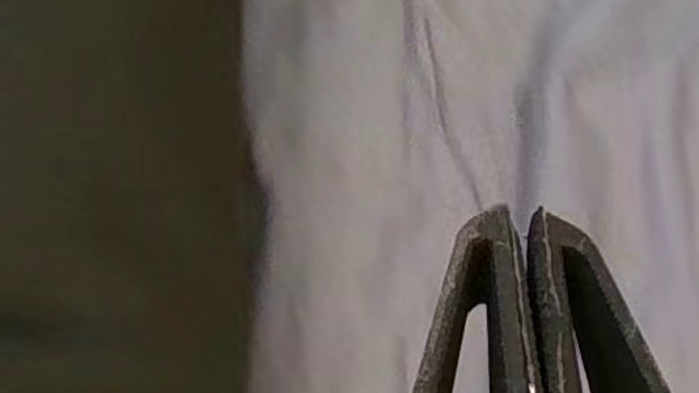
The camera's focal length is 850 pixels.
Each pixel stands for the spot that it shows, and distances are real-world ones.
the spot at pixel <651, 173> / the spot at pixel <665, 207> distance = 1.9 centimetres
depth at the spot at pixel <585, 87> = 42.3 centimetres
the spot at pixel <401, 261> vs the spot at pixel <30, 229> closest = The spot at pixel <30, 229>
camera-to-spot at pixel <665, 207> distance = 39.7 centimetres
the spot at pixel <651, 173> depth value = 40.3 centimetres
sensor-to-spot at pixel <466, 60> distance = 43.6 centimetres
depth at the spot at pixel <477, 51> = 43.8 centimetres
